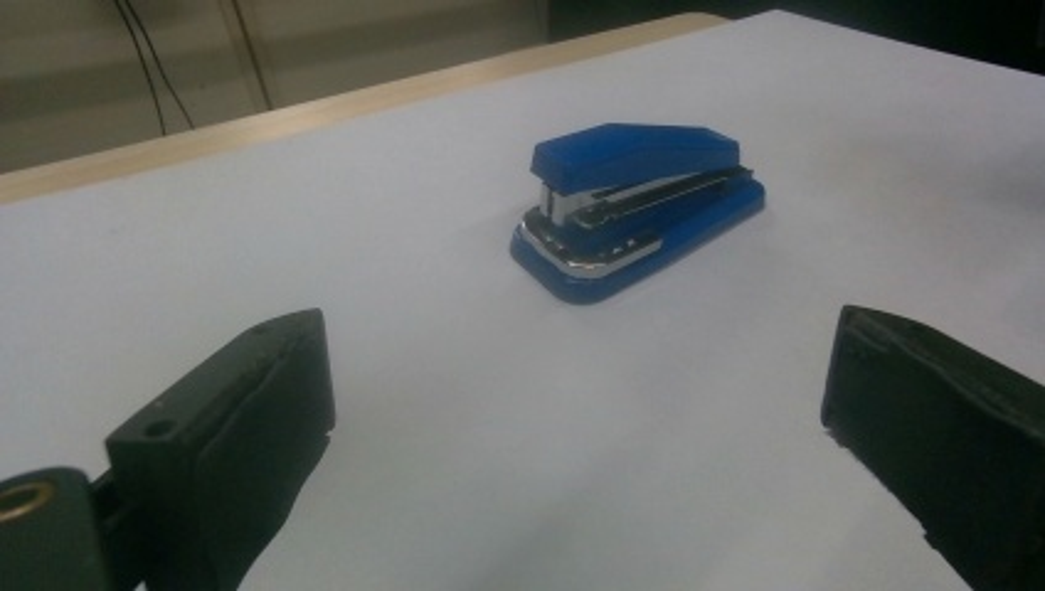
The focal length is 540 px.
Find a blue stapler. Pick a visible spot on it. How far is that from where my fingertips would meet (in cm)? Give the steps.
Where the fingertips would meet: at (568, 331), depth ≈ 11.4 cm
Blue stapler: at (651, 188), depth ≈ 24.5 cm
Ahead = object depth − fingertip depth = 24.5 − 11.4 = 13.1 cm
Right of the fingertips ≈ 4.9 cm
Down from the fingertips ≈ -5.7 cm
Straight-line distance = √(ahead² + right² + down²) = √(13.1² + 4.9² + (-5.7)²) = 15.1 cm
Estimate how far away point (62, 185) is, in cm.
34.1
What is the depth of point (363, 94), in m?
0.449
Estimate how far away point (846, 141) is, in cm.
33.6
